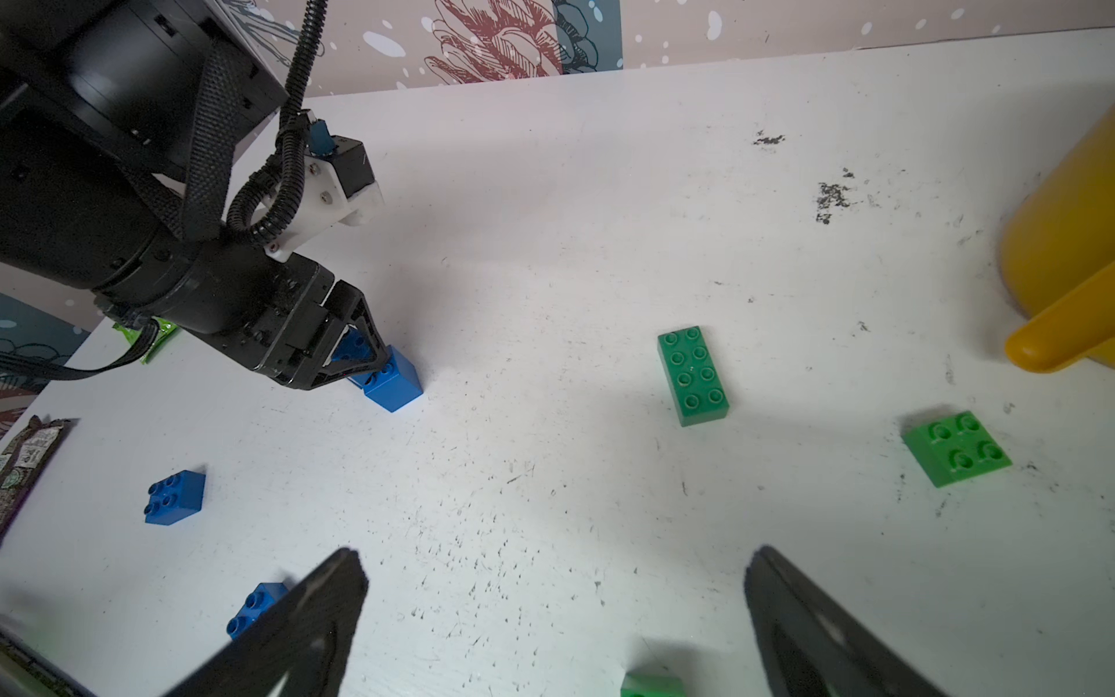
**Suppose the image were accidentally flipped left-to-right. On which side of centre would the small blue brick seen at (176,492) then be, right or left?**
right

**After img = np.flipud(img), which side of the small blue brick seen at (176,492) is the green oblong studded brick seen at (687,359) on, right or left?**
right

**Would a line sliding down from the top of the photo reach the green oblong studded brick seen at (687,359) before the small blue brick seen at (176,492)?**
yes

